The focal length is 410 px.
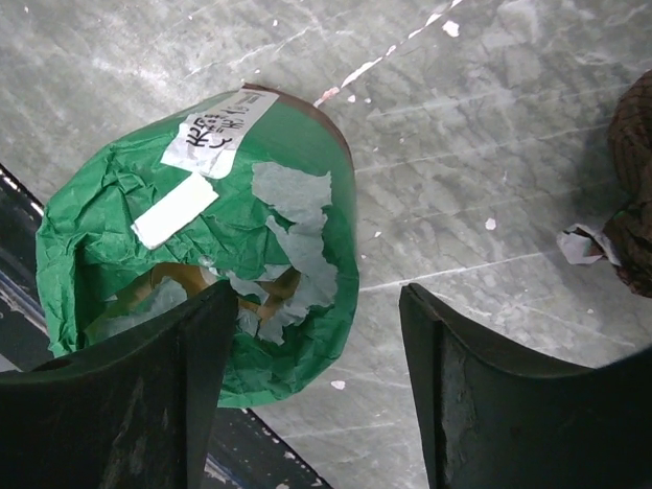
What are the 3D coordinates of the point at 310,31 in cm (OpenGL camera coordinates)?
(-0.8, 10.9, -20.7)

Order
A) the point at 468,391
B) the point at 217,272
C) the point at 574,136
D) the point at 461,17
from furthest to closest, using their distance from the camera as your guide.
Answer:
the point at 574,136
the point at 461,17
the point at 217,272
the point at 468,391

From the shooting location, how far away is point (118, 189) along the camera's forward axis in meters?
0.115

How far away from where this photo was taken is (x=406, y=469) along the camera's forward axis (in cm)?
34.6

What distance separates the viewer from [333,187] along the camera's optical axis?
121mm

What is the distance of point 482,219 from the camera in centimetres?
24.6

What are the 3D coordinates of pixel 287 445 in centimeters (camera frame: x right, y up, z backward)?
(-3.2, -16.7, -34.2)

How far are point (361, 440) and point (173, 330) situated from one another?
279mm

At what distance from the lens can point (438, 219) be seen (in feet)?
0.812

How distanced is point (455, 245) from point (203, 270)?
0.171 metres

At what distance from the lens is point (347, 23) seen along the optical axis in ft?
0.672

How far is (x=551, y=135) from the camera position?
22.2 cm

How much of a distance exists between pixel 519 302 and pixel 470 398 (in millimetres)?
222

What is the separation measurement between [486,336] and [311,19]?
181 mm

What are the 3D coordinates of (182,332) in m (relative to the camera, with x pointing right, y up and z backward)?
(-0.035, -0.022, -0.102)

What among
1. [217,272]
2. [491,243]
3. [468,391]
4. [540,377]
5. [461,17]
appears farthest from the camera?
[491,243]

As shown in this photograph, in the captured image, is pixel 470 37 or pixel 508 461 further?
pixel 470 37

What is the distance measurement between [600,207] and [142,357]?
10.11 inches

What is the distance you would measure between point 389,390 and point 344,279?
0.691 ft

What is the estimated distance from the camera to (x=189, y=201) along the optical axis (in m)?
0.115

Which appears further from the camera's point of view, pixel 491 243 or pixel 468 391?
pixel 491 243

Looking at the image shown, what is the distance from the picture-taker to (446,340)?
0.294ft
